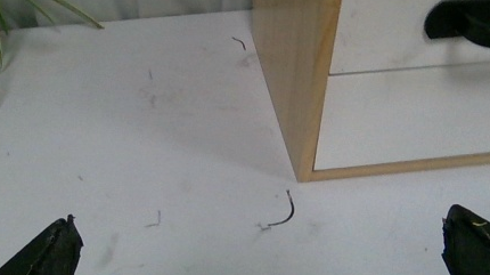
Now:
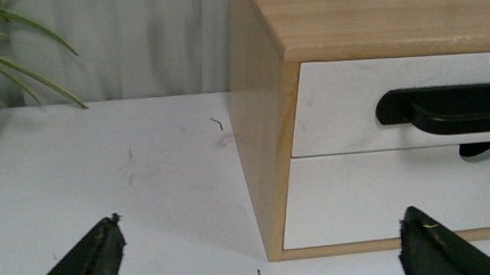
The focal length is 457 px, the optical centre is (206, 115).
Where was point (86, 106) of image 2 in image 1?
[101, 26]
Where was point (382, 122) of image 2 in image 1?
[430, 36]
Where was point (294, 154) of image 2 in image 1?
[332, 71]
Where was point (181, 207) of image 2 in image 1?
[206, 128]
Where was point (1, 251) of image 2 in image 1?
[26, 173]
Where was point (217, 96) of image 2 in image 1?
[239, 14]
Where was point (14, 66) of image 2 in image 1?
out of view
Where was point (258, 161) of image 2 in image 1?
[288, 80]
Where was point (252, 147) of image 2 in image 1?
[281, 66]
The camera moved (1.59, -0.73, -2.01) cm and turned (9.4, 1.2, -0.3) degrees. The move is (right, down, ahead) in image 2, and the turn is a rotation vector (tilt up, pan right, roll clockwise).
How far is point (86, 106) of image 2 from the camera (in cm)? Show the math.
In image 1: (101, 26)
Lens distortion: small
Corrected for the turn = (101, 26) rotated by (-9.4, -1.2, 0.3) degrees = (93, 101)
Disparity in x = 93 − 86 = 7 px, too small to triangulate
Estimated depth ≈ 65.4 cm
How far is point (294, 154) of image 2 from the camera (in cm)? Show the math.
In image 1: (332, 71)
Lens distortion: small
Corrected for the turn = (332, 71) rotated by (-9.4, -1.2, 0.3) degrees = (322, 147)
Disparity in x = 322 − 294 = 28 px
Pixels from centre = 322 − 206 = 116 px
Depth = (focal length × move right − pixels from centre × move ahead) ÷ disparity = (457 × 1.59 − 116 × (-2.01)) ÷ 28 = (726.63 − (-233.16)) ÷ 28 = 959.79 ÷ 28 = 34.3 cm
